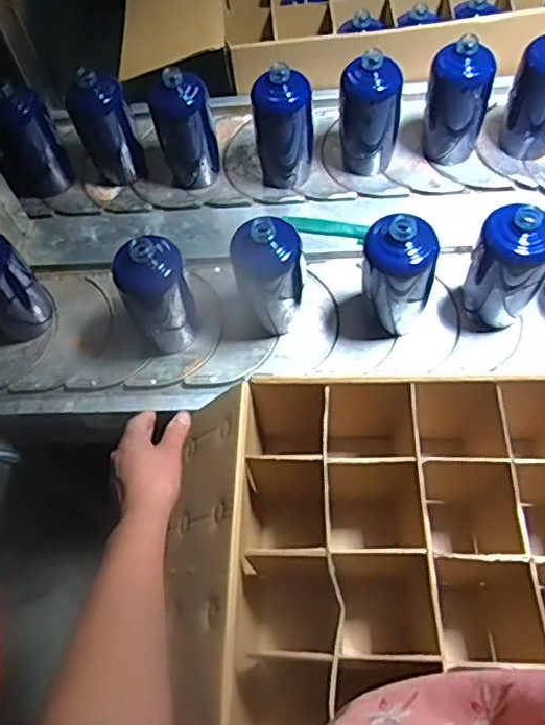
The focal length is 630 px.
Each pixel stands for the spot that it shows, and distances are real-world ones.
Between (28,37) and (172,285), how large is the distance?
0.527 metres

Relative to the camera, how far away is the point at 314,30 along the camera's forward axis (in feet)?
3.088

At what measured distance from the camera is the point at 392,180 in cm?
89.4

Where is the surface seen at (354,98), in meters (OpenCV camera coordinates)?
(0.110, -0.357, 0.819)

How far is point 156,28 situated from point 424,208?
498 millimetres

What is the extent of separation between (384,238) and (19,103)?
0.523m

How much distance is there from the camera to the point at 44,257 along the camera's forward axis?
2.898 ft

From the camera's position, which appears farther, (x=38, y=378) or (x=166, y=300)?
(x=38, y=378)

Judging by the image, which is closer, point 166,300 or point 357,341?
point 166,300

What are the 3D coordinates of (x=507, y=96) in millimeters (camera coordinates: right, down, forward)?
(349, -396, 911)

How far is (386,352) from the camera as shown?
0.802 meters

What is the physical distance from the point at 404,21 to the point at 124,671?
92.5 cm

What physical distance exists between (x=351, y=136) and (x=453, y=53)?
17.3 centimetres

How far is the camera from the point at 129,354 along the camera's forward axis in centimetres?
81.2

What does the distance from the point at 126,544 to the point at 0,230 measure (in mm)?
519

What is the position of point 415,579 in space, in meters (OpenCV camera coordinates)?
(0.156, 0.236, 0.741)

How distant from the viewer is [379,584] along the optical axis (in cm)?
75.3

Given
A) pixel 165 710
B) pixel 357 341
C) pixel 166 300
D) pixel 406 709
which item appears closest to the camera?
pixel 406 709

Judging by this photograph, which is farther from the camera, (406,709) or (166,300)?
(166,300)

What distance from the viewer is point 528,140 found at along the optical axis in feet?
2.982

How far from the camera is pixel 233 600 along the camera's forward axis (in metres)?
0.600

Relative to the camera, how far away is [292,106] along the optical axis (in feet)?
2.601

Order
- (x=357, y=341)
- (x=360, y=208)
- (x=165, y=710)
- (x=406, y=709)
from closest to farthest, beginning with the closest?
1. (x=406, y=709)
2. (x=165, y=710)
3. (x=357, y=341)
4. (x=360, y=208)
